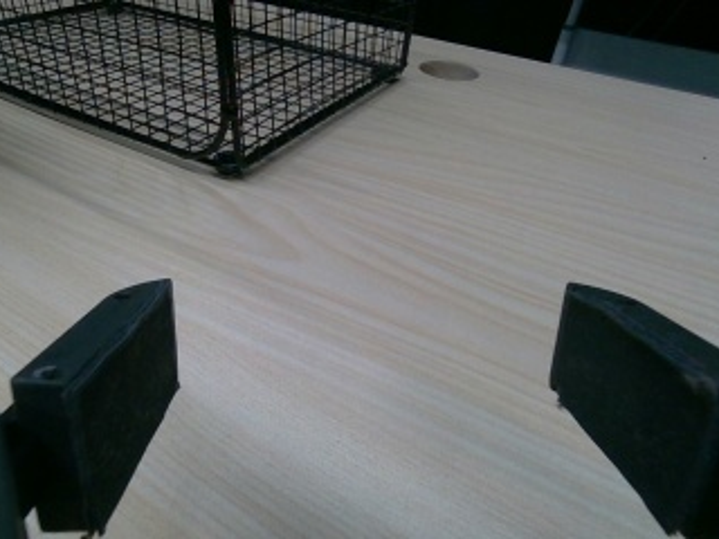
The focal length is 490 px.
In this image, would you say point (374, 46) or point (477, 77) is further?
point (374, 46)

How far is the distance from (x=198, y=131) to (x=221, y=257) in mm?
110

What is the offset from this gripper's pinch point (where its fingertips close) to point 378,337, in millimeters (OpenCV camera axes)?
(8, 17, 59)

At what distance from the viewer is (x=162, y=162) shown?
0.252 meters

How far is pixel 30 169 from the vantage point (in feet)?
0.770

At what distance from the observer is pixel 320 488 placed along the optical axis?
0.421 ft

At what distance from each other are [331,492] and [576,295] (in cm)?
8.2

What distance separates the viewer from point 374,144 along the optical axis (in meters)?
0.289

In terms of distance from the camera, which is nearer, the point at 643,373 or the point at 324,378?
the point at 643,373

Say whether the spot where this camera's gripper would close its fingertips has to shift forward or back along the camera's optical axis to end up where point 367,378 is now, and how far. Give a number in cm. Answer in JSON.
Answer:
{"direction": "forward", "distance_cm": 4.5}

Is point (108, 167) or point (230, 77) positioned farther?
point (108, 167)

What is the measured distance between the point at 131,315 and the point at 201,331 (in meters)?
0.098

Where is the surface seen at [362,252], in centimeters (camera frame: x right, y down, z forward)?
(0.1, -0.7, 20.9)

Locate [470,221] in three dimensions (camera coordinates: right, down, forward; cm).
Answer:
(5.2, -2.3, 23.5)

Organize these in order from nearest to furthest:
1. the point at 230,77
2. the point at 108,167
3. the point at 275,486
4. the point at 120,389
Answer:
the point at 120,389
the point at 275,486
the point at 230,77
the point at 108,167

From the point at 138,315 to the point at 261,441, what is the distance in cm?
7.8

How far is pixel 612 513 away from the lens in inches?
5.22

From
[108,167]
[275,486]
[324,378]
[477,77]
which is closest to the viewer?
[275,486]

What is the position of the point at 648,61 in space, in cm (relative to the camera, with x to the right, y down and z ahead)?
(93.7, -68.0, 167.4)

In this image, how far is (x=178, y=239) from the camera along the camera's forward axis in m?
0.203

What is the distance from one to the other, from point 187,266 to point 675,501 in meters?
0.169

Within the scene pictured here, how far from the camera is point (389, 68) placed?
0.371 m

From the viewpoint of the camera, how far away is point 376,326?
17.6cm

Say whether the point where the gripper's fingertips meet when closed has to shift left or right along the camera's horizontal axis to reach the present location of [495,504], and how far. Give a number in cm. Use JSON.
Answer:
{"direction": "right", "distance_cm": 3.7}

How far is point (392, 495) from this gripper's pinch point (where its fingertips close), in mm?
56

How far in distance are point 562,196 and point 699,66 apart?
1.774 metres

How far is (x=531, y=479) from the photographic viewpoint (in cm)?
13.7
